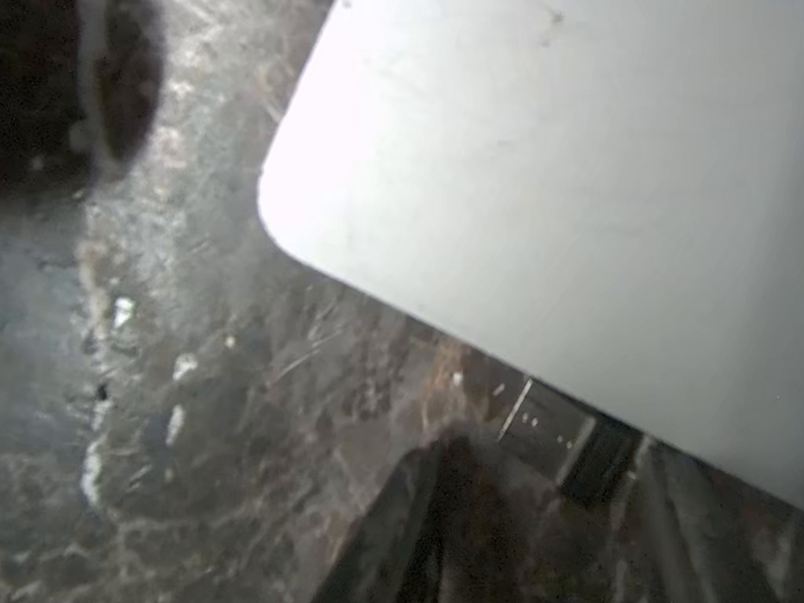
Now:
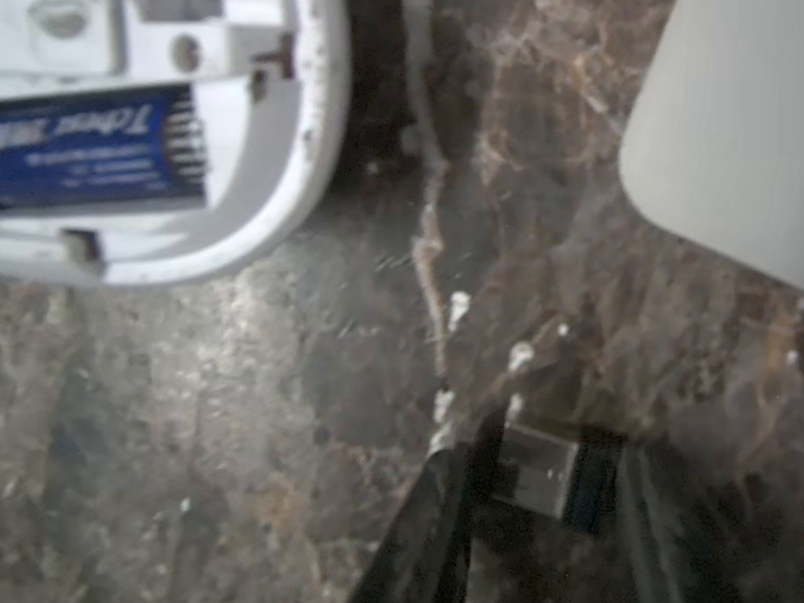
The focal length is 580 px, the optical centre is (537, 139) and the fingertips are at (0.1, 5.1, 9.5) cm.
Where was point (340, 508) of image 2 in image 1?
out of view
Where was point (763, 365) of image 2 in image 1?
[428, 385]
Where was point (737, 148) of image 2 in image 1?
[384, 175]
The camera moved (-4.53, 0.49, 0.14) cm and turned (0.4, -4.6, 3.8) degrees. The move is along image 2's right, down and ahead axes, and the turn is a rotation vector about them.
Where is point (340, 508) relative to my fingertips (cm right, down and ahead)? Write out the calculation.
Match in image 1: out of view, so can't triangulate
Depth ≈ 10.1 cm
Right of the camera ≈ -3.4 cm
Down from the camera ≈ 6.0 cm
From the fingertips = (right, down, depth) - fingertips = (-3.4, 6.0, 10.1) - (0.1, 5.1, 9.5) = (-3.5, 0.9, 0.6) cm
Between the fingers? maybe
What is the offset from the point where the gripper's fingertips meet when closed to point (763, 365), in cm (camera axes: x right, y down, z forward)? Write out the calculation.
Match in image 1: (428, 385)
Lens distortion: small
Without the rotation = (428, 385) rotated by (-0.4, 4.6, -3.8) degrees = (492, 392)
Disparity in x = 492 - 763 = -271 px
Pixels from centre = 492 - 537 = -45 px
Depth = (focal length · move right - pixels from centre · move ahead) / disparity = (580 · (-4.53) - (-45) · 0.14) / (-271) = (-2627.4 - (-6.3)) / (-271) = -2621.1 / (-271) = 9.7 cm
Right of the camera ≈ 3.8 cm
Down from the camera ≈ 3.5 cm
From the fingertips = (right, down, depth) - fingertips = (3.8, 3.5, 9.7) - (0.1, 5.1, 9.5) = (3.7, -1.6, 0.2) cm
Between the fingers? maybe
